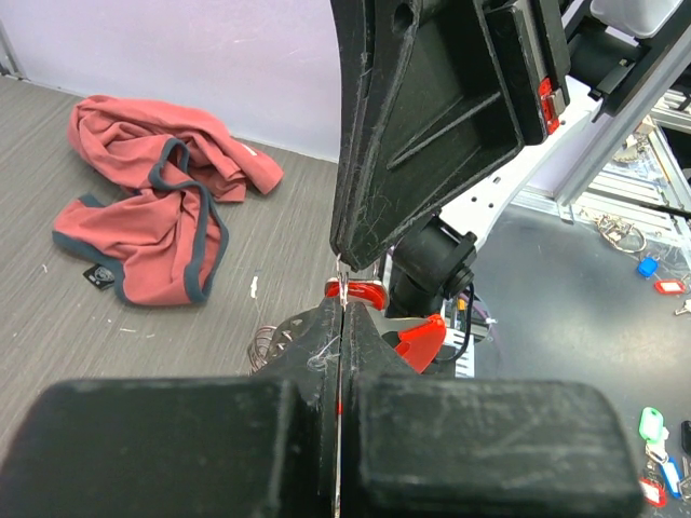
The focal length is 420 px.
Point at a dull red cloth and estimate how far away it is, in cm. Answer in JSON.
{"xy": [171, 155], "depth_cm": 56.1}
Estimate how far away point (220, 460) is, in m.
0.03
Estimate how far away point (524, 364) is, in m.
0.53
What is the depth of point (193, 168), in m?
0.61
